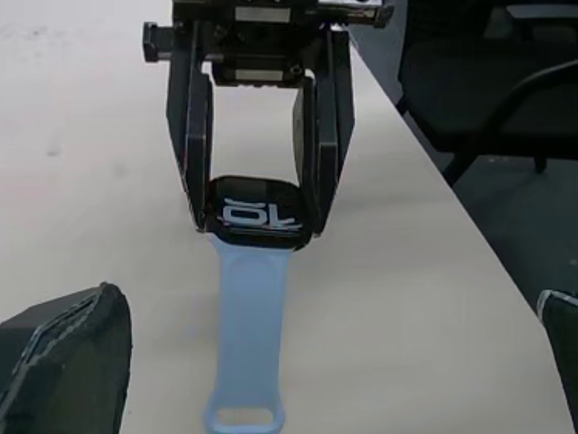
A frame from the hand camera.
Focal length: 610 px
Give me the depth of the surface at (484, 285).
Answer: ~0.318 m
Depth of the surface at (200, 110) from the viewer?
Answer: ~0.196 m
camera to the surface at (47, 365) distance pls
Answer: ~0.066 m
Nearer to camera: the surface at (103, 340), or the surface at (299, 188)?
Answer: The surface at (103, 340)
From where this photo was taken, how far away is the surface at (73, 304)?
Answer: ~0.085 m
